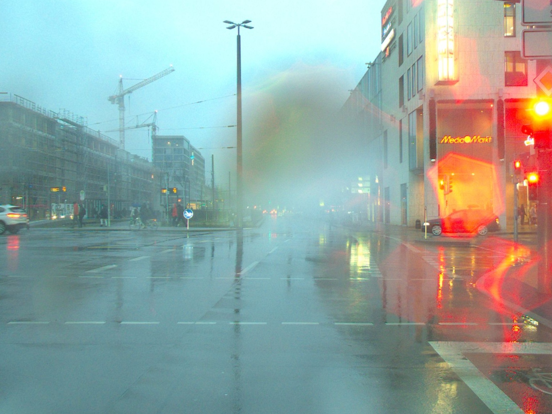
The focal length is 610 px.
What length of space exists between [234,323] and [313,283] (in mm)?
48995

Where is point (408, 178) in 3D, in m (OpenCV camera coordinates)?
(11.25, -2.33, 50.90)

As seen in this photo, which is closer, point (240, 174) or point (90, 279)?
point (90, 279)

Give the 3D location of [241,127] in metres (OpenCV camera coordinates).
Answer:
(-2.57, -5.73, 45.98)

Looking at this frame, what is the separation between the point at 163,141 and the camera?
128 feet

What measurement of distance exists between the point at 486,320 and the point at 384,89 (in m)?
54.9

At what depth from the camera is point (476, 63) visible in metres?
10.7

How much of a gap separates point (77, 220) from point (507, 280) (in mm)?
37510

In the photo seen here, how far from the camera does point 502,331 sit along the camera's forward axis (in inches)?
287

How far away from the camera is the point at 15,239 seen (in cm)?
3494

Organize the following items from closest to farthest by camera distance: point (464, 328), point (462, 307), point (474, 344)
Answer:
point (474, 344) → point (464, 328) → point (462, 307)

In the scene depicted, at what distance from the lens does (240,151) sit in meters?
45.8

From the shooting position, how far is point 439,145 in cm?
4798

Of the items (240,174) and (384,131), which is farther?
(384,131)

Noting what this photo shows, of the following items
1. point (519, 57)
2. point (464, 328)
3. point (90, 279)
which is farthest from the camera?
point (90, 279)

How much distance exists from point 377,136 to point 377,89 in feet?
13.7

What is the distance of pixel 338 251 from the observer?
56795 millimetres

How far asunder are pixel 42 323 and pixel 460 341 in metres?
5.17

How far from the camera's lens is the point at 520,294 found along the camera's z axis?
10383 millimetres

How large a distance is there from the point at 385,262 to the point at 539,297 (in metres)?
46.3

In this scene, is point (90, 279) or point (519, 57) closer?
point (519, 57)

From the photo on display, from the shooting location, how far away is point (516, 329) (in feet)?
24.9

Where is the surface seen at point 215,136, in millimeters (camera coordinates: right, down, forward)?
(-3904, -4396, 39701)
